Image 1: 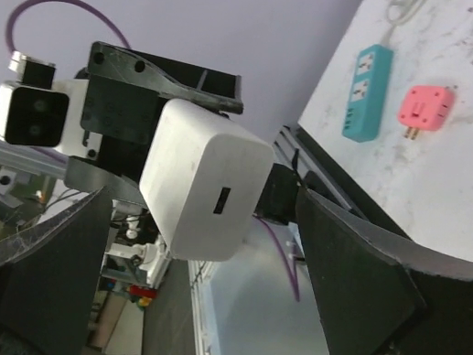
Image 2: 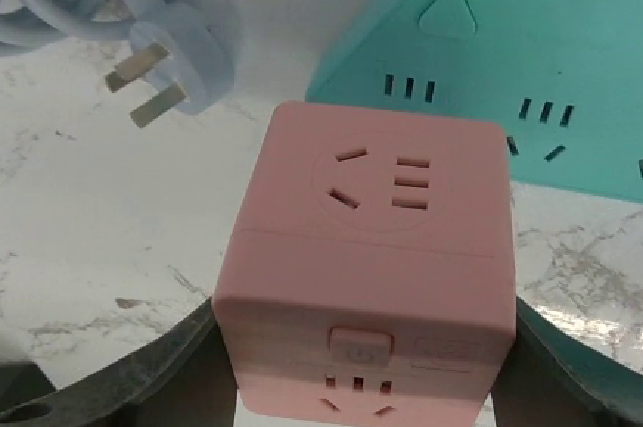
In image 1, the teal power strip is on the right.
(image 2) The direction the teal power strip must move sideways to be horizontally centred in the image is left.
